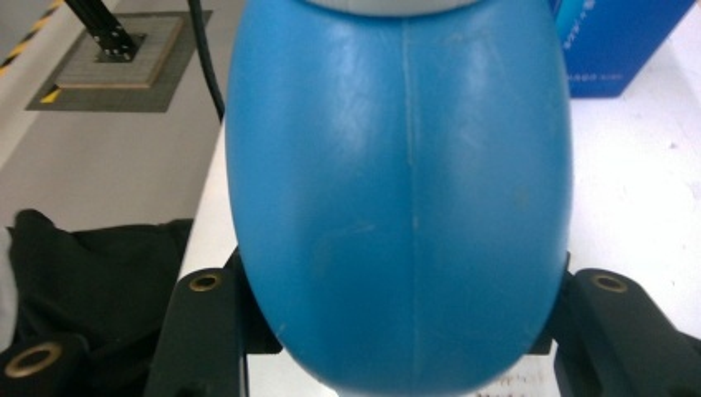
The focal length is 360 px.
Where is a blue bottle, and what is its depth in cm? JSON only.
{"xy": [397, 191], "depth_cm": 5.4}
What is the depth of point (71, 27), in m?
1.65
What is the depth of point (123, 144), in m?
1.26
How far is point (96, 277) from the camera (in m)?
0.38
